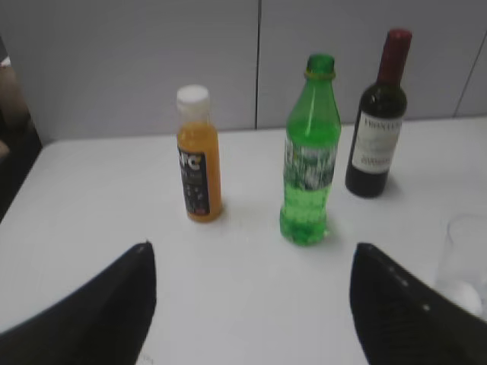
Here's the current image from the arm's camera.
Question: How far off is the bottle at <383, 102> from the hand's fingertips? I need it in cm.
Answer: roughly 43.2 cm

